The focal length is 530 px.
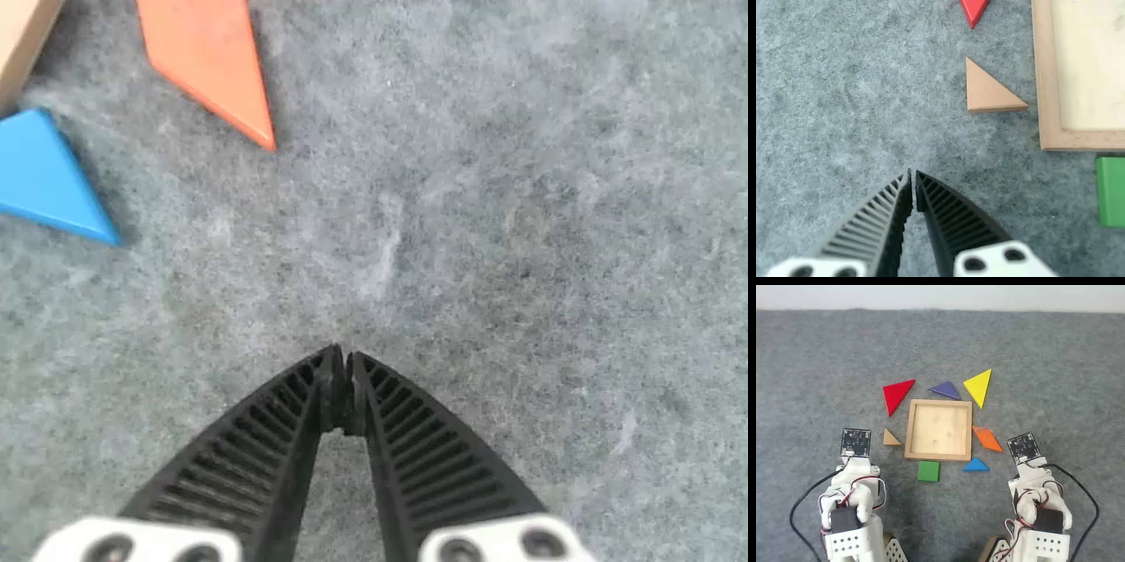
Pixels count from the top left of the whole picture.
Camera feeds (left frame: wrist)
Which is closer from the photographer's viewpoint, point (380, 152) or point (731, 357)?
point (380, 152)

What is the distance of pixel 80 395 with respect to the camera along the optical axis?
123 mm

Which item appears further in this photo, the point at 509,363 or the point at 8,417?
the point at 509,363

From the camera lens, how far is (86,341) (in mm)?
124

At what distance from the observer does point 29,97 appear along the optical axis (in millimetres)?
125

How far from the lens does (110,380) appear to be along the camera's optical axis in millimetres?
124

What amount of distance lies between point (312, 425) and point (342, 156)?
0.072 m

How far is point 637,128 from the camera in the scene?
0.168 metres

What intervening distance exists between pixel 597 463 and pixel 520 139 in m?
0.098

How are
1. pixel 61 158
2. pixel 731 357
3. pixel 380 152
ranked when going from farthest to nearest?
pixel 731 357, pixel 380 152, pixel 61 158

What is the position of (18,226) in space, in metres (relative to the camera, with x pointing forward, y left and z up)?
(0.122, 0.085, 0.013)

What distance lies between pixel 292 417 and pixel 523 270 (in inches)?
3.22

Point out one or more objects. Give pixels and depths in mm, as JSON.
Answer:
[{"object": "blue triangle", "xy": [46, 178], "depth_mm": 117}]

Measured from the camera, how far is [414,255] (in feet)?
0.476

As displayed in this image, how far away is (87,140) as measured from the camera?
127 mm

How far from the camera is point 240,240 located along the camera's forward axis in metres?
0.134

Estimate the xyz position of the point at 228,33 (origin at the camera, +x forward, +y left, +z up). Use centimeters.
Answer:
(12.8, 3.8, 6.0)

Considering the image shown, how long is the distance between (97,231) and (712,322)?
180 millimetres
